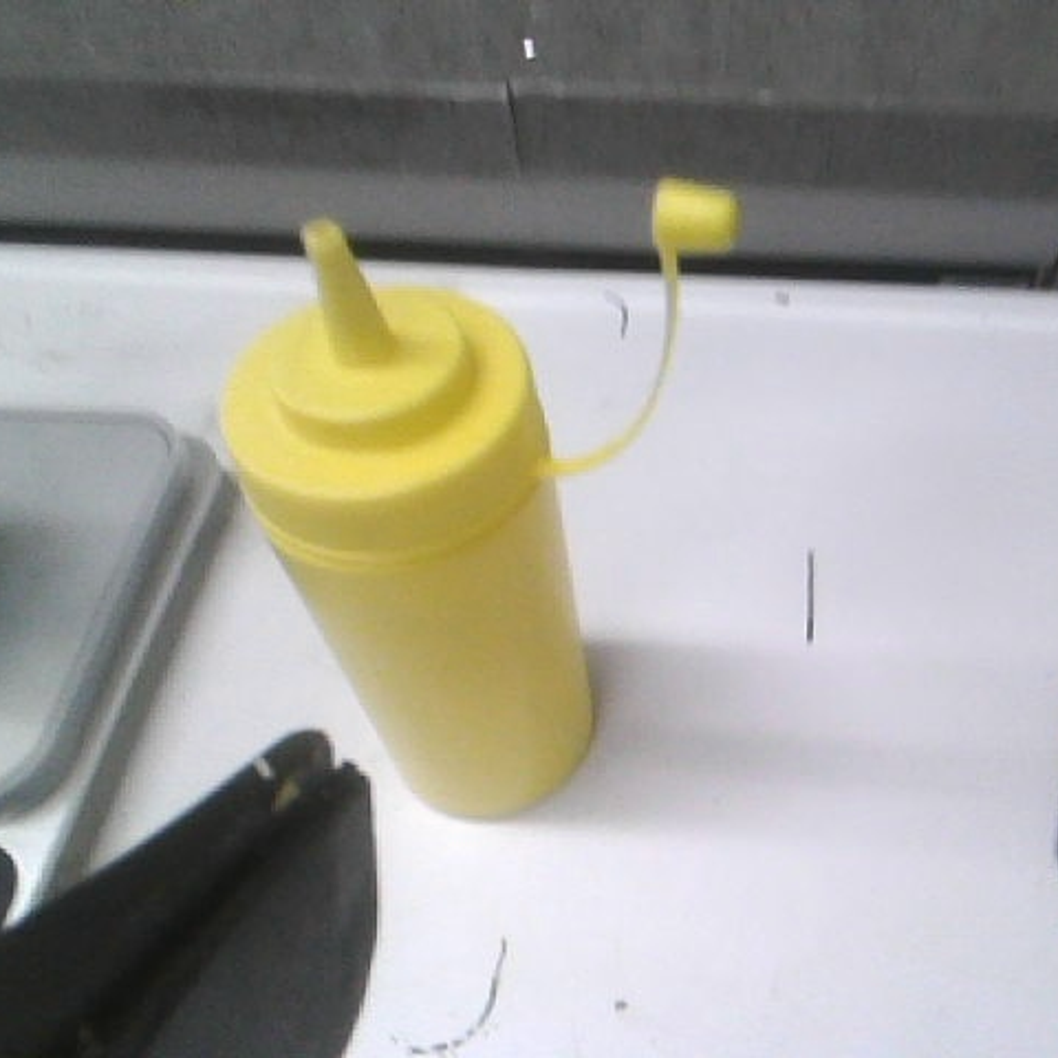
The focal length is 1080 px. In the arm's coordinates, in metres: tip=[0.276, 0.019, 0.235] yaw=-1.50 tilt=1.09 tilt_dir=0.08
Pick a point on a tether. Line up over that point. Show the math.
Tether: at (695, 217)
Where the gripper would land: below the image
Gap right in the image ~ -0.001 m
Gap up in the image ~ 0.088 m
Image right, in the arm's axes = (cos(yaw), sin(yaw)) = (cos(-1.50), sin(-1.50)) = (0.071, -0.997)
Image up, in the arm's axes = (-sin(yaw), cos(yaw)) = (0.997, 0.071)
Move = gap right * image right + gap up * image up = -0.001 * (0.071, -0.997) + 0.088 * (0.997, 0.071) = (0.088, 0.007) m
Goal = tip + move = (0.276, 0.019) + (0.088, 0.007) = (0.364, 0.026) m
Length of the move = sqrt(0.088**2 + 0.007**2) = 0.088 m
Lined up before moving (within 0.02 m)? 0.088 >= 0.02, so no
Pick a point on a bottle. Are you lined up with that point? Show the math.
Bottle: at (419, 554)
Where the gripper would land: below the image
Gap right in the image ~ -0.057 m
Gap up in the image ~ 0.080 m
Image right, in the arm's axes = (cos(yaw), sin(yaw)) = (cos(-1.50), sin(-1.50)) = (0.071, -0.997)
Image up, in the arm's axes = (-sin(yaw), cos(yaw)) = (0.997, 0.071)
Move = gap right * image right + gap up * image up = -0.057 * (0.071, -0.997) + 0.080 * (0.997, 0.071) = (0.076, 0.063) m
Goal = tip + move = (0.276, 0.019) + (0.076, 0.063) = (0.352, 0.082) m
Length of the move = sqrt(0.076**2 + 0.063**2) = 0.099 m
Lined up (within 0.02 m)? 0.099 >= 0.02, so no
